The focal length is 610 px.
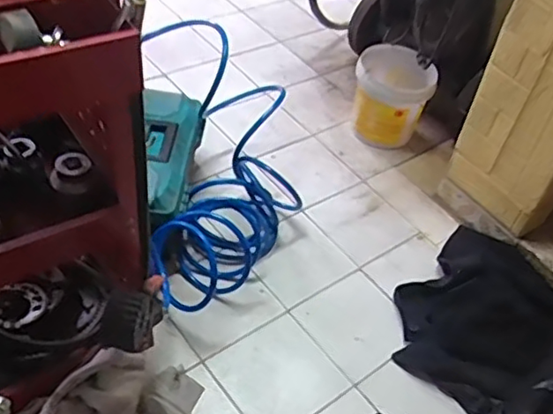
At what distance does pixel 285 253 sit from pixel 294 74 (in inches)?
31.56

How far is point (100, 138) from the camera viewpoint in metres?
0.874

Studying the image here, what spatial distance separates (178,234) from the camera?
1.291 metres

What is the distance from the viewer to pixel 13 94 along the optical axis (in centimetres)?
83.3

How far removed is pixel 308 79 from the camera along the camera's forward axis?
1917mm

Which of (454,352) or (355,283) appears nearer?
(454,352)

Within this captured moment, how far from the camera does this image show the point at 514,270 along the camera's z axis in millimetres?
1340

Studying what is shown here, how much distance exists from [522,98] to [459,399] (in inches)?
24.99

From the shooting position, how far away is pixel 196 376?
1.107 meters

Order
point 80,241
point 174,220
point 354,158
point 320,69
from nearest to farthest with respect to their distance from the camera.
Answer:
point 80,241 → point 174,220 → point 354,158 → point 320,69

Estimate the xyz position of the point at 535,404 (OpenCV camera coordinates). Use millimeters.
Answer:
(475, 362, 1061)

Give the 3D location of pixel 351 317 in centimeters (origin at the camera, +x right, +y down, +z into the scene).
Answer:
(15.9, 23.1, 124.6)

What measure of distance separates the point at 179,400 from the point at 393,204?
0.749 meters

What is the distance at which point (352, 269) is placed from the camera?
1360mm

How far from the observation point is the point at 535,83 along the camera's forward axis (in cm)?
119.9

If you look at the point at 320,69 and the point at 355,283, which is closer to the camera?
the point at 355,283

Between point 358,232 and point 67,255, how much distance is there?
69.2 centimetres

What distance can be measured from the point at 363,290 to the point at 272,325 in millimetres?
230

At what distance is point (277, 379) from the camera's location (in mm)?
1145

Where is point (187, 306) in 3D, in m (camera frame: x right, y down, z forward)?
(-0.166, 0.193, 1.170)

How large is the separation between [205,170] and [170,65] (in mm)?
538

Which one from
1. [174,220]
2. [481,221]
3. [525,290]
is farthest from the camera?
[481,221]

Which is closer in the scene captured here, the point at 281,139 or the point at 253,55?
the point at 281,139
